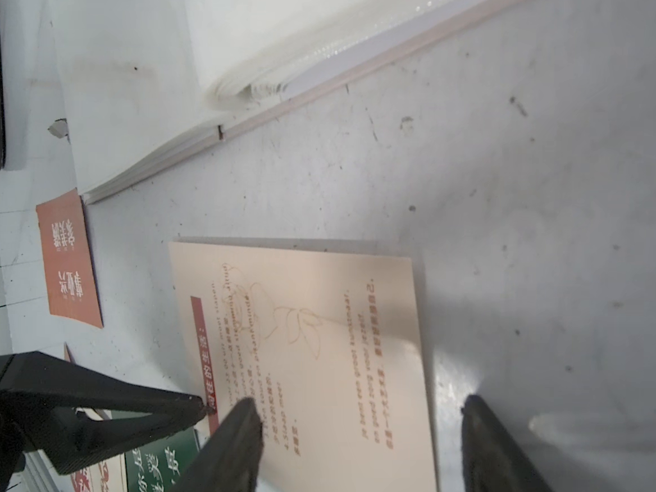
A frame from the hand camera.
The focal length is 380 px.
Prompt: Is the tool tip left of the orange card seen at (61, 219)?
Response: No

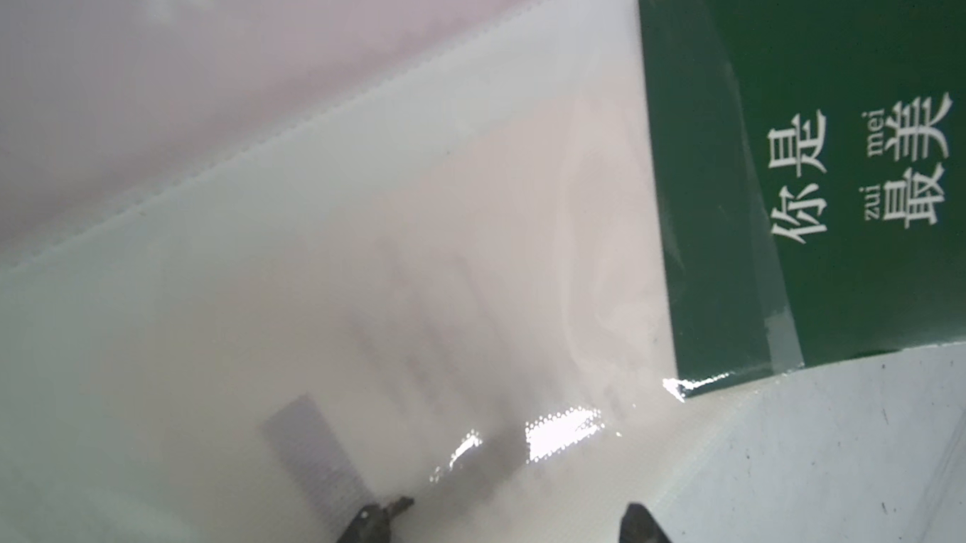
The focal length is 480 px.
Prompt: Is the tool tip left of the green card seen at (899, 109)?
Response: Yes

